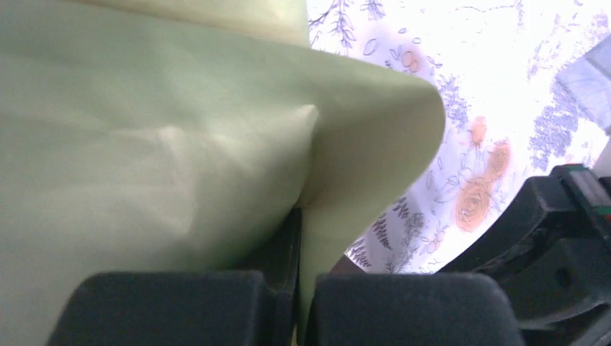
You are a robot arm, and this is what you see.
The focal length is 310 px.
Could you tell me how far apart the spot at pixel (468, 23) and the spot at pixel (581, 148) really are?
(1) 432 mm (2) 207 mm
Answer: 2
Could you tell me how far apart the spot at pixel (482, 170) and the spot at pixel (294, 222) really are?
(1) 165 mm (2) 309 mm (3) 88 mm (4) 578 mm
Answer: 1
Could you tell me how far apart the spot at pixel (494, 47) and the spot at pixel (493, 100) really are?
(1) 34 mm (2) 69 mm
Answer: 1
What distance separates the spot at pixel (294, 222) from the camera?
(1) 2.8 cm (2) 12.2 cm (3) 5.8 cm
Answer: 2
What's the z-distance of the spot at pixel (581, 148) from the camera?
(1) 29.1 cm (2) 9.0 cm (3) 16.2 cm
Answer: 1
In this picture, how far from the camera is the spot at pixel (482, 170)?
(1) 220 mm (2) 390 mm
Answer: 1
